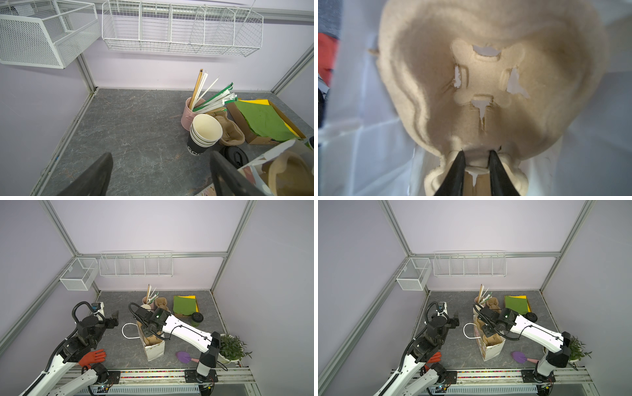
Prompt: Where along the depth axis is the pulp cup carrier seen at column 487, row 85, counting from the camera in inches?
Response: 3.9 in

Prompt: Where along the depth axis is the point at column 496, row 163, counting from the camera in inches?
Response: 3.0 in

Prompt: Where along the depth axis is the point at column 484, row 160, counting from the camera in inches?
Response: 3.6 in

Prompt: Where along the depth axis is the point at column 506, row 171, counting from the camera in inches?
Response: 3.2 in

